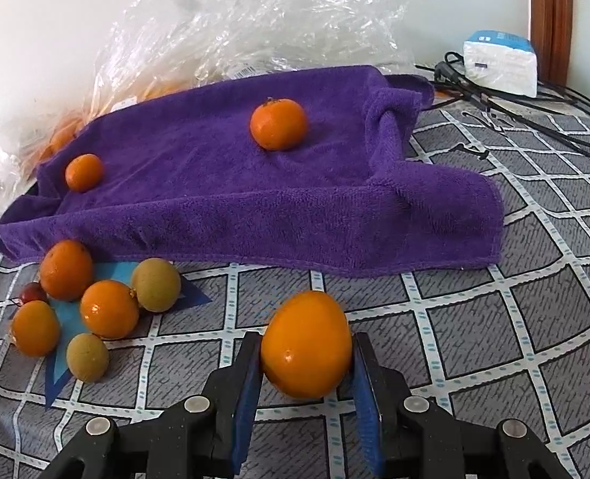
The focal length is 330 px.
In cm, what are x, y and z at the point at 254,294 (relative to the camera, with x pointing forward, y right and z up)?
(15.7, -1.9, -2.6)

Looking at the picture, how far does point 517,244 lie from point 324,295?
0.106 metres

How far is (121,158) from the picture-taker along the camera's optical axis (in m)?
0.303

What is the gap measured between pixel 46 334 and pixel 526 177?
0.311 meters

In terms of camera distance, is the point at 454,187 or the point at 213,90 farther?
the point at 213,90

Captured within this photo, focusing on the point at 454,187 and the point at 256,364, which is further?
the point at 454,187

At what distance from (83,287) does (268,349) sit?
0.465ft

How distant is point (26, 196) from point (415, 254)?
33.0 centimetres

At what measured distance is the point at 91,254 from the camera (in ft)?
0.622

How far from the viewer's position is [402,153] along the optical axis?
0.169m

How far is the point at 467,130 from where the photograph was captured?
22.1 centimetres

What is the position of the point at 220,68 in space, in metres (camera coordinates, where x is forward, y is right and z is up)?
(0.338, -0.086, 0.197)

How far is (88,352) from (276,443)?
9.6cm

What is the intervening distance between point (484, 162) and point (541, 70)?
398mm

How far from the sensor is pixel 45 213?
0.823ft

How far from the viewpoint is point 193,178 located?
23.7cm

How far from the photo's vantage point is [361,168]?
0.670ft

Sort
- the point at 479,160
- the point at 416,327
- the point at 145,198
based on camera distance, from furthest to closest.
1. the point at 145,198
2. the point at 479,160
3. the point at 416,327

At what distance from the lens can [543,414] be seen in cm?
8.5

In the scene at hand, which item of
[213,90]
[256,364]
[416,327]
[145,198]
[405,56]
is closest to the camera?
[256,364]

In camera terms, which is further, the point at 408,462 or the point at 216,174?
the point at 216,174

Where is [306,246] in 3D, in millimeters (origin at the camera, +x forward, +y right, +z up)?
(155, 5, -3)

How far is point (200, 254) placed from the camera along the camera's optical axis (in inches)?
6.84
